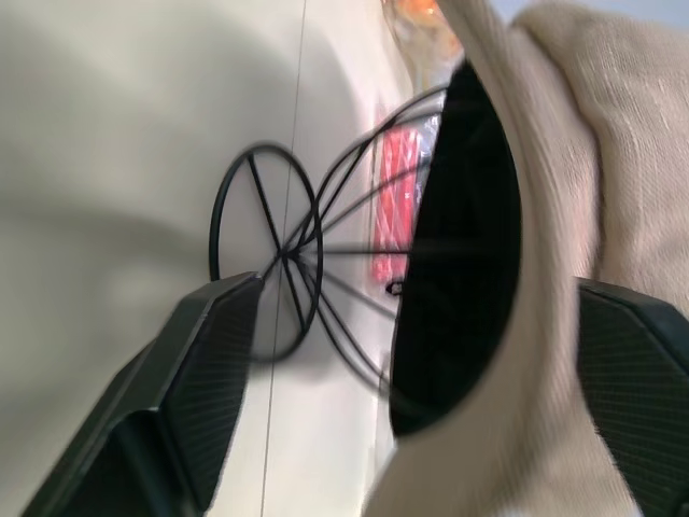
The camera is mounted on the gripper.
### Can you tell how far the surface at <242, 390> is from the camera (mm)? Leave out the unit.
86

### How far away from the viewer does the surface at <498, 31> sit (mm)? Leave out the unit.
103

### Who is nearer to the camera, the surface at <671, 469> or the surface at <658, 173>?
surface at <671, 469>

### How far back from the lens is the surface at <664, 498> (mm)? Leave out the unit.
70

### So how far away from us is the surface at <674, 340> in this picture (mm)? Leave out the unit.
66

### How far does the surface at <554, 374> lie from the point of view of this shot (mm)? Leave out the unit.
85

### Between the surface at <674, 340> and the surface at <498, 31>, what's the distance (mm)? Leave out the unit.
79

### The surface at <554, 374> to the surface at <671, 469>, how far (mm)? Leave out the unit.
22

